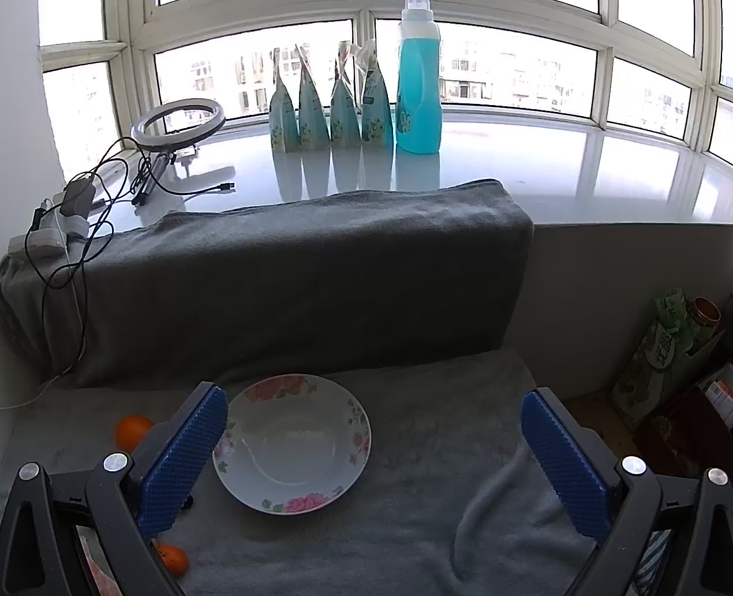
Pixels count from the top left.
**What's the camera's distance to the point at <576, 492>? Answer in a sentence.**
The depth of the point at <576, 492> is 6.8 cm.

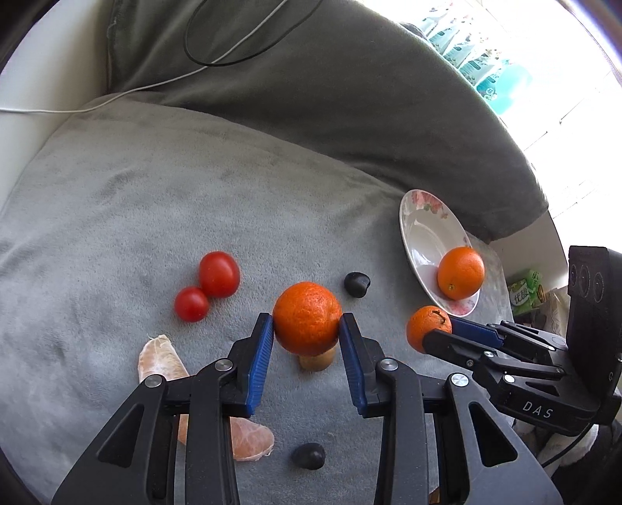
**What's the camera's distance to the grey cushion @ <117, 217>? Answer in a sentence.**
The depth of the grey cushion @ <117, 217> is 14.7 cm.

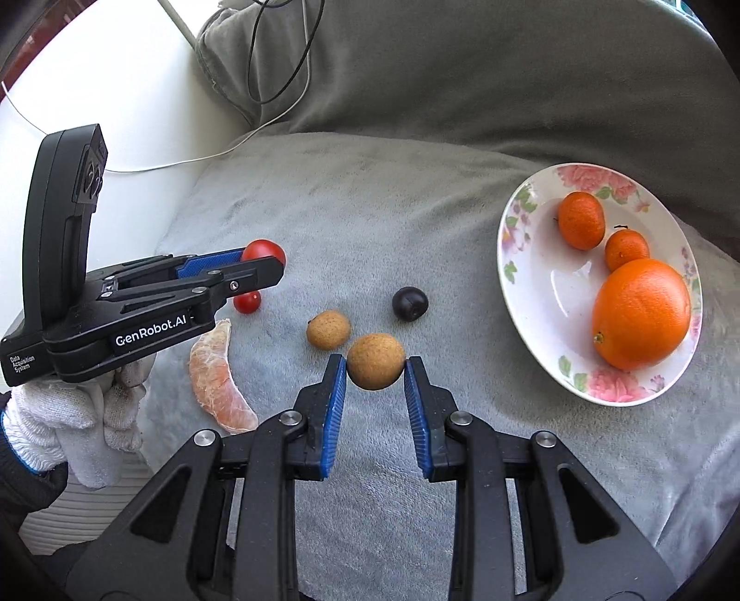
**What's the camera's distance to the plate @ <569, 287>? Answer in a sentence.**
The depth of the plate @ <569, 287> is 16.3 cm.

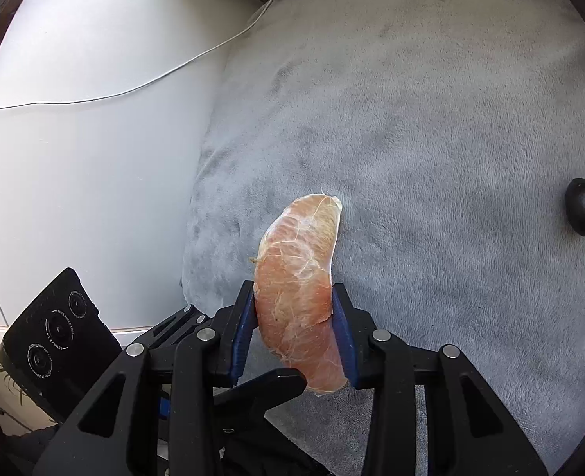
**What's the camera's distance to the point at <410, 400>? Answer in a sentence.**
The depth of the point at <410, 400> is 4.8 cm.

